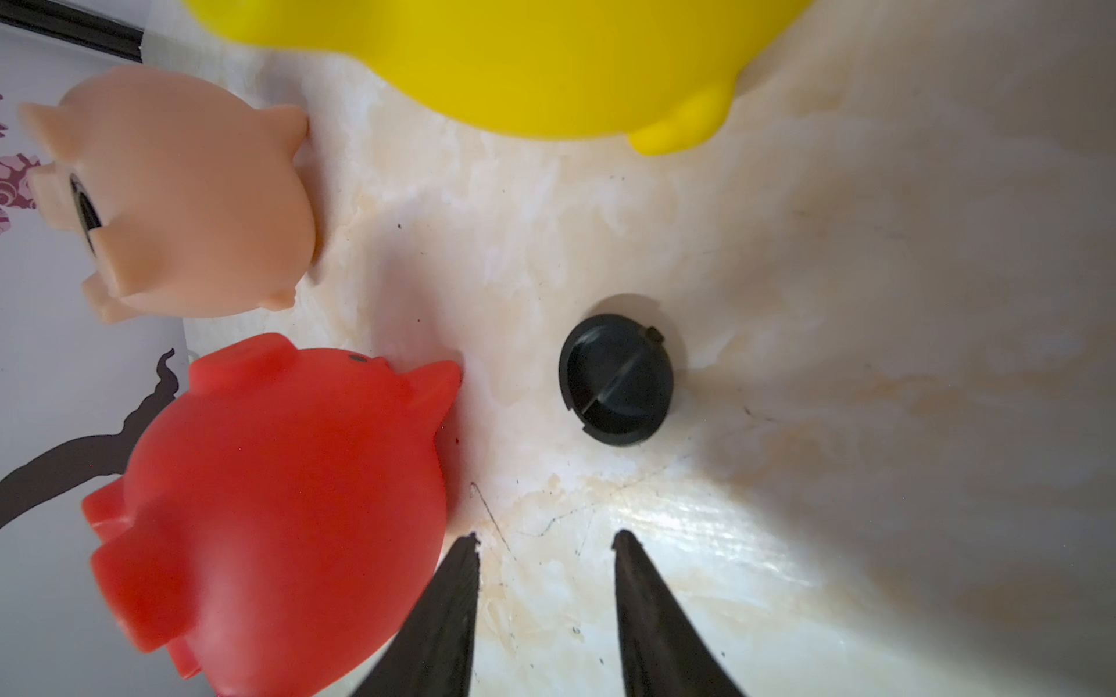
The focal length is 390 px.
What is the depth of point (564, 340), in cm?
13.7
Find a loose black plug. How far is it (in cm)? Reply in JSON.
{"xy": [617, 381], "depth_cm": 11.8}
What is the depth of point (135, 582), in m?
0.097
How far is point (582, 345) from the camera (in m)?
0.125
